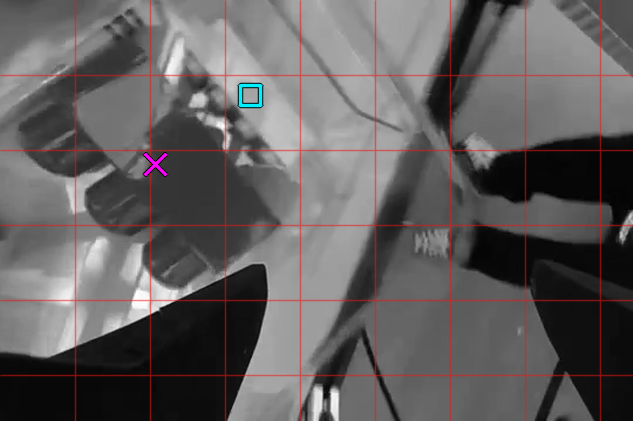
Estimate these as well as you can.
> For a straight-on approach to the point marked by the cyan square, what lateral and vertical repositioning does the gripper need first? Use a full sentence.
The end effector points straight at the point marked by the cyan square after shifting 6.4 centimeters left and 4.8 centimeters up.
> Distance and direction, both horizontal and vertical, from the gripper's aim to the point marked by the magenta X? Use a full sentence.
Lining up the fingers on the point marked by the magenta X means moving them 9.8 centimeters left and 2.2 centimeters up.
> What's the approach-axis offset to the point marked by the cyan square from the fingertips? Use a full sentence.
The axial distance from the jaws to the point marked by the cyan square is 8.3 centimeters.
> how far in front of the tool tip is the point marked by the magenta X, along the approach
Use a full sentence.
Along the gripper's pointing direction, the point marked by the magenta X lies ahead of the fingertips by 5.6 centimeters.
